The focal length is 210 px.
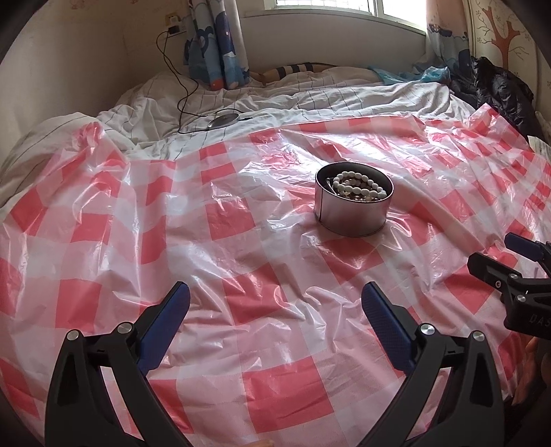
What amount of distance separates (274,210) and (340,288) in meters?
0.129

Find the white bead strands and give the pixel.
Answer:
(359,186)

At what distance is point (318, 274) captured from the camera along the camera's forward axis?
0.665ft

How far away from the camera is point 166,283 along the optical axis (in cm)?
21.3

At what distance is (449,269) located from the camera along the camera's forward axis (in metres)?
0.176

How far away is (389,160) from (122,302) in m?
0.443

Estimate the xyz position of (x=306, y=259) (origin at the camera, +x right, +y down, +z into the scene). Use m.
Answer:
(0.032, 0.037, 0.216)

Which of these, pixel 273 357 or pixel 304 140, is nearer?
pixel 273 357

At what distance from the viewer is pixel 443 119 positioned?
500mm

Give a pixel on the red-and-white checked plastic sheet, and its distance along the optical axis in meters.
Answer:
(241, 224), 0.262 meters

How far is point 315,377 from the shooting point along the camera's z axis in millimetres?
125

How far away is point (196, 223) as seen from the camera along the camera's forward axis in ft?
0.857

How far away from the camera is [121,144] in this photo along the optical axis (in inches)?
15.38

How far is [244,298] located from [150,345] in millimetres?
141

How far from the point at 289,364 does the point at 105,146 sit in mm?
455

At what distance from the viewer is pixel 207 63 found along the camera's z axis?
64.8 cm

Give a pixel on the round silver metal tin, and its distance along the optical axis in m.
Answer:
(352, 217), 0.222 m

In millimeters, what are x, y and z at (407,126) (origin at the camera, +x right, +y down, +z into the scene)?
(327, -241, 416)

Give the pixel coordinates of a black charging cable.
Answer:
(179, 86)

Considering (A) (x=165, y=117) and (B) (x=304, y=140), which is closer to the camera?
(B) (x=304, y=140)

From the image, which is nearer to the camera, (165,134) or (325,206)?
(325,206)
